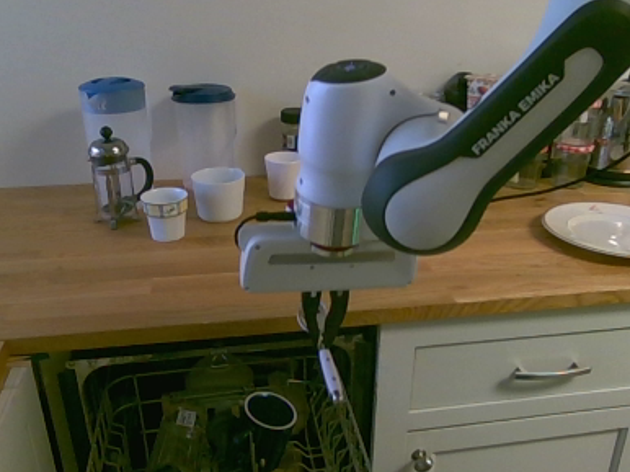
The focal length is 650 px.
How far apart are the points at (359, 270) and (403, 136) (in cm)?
19.1
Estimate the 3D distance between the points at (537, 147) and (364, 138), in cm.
16.4
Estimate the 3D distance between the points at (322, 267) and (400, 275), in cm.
9.3
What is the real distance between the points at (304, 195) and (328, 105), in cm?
10.3
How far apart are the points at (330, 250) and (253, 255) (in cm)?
8.3
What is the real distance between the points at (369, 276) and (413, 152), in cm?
22.4
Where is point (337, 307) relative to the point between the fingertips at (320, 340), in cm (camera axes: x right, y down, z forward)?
1.8, -4.4, -4.2
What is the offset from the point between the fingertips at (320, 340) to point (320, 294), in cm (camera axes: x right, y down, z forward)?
-0.2, -6.1, -5.7
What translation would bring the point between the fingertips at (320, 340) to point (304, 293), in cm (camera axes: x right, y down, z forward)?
-2.1, -6.3, -6.0
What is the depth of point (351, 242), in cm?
68.4
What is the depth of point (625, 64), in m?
0.483
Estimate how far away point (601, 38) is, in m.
0.474
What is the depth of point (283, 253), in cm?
71.3
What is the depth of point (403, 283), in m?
0.754
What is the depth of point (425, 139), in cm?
57.3
